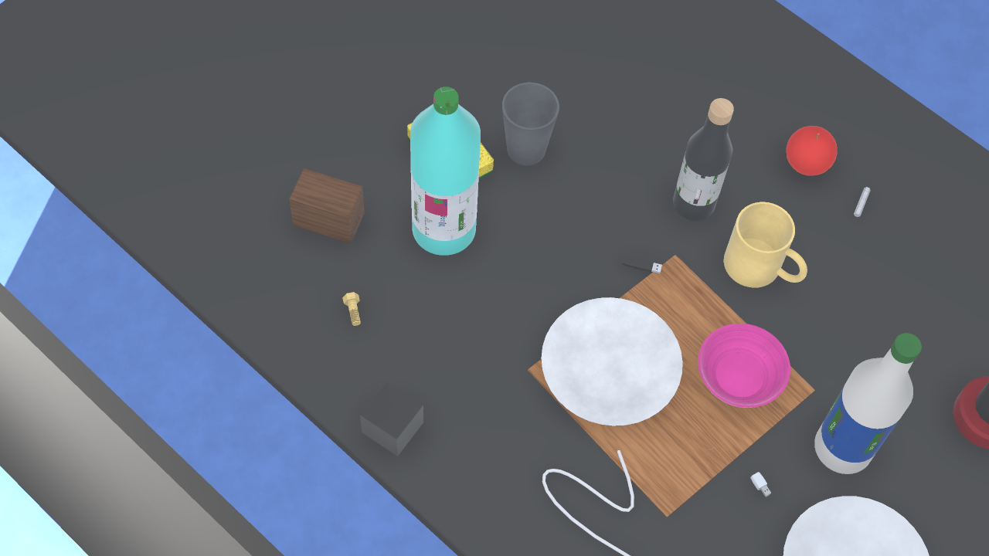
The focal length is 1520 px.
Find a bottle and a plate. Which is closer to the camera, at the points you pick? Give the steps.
Bottle: pixel (868, 408), depth ~ 178.2 cm
Plate: pixel (612, 361), depth ~ 200.3 cm
Comparison: 178.2 < 200.3
Closer: bottle
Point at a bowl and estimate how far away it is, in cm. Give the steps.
Position in the image: (744, 365)
Opposite edges: (698, 365), (790, 365)
Size in pixels = 790 - 698 = 92 px
Real size ~ 11.8 cm
Distance from the camera = focal length * real size / size in pixels = 1520 * 11.8 / 92 = 195.0 cm
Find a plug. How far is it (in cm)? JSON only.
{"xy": [760, 483], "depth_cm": 192.3}
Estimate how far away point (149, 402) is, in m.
2.883
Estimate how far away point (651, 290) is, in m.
2.060
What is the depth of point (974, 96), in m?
3.292
